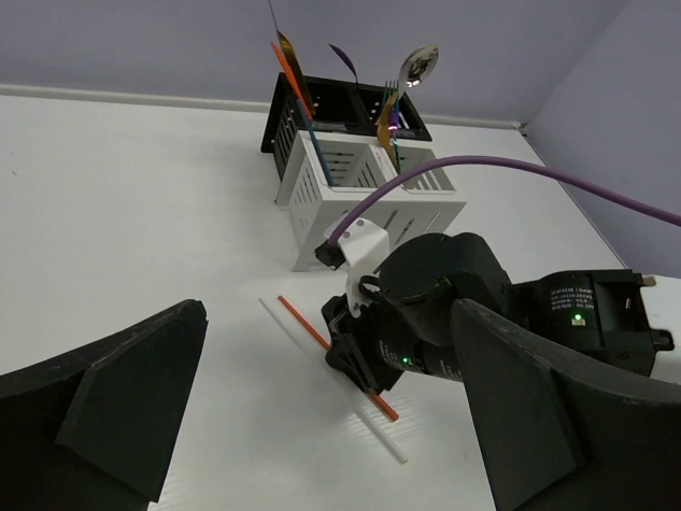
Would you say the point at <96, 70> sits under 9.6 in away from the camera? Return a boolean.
False

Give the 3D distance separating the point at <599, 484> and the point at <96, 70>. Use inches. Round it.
Around 27 in.

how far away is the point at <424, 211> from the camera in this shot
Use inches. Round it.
Around 19 in.

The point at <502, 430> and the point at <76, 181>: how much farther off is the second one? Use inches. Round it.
Around 15 in.

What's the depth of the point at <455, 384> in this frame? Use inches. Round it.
Around 20 in.

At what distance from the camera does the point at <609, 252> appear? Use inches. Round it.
Around 31 in.

